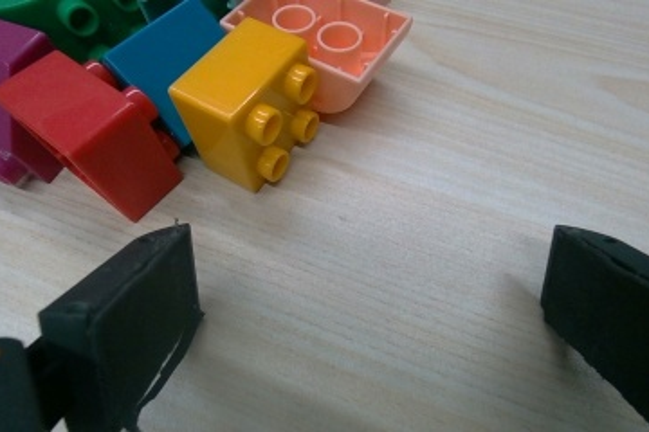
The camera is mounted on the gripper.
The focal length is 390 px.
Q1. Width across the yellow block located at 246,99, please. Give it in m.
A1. Probably around 0.040 metres.

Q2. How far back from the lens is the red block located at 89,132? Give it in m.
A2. It's roughly 0.086 metres from the lens.

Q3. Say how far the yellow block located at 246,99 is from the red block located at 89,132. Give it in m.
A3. I'd say 0.035 metres.

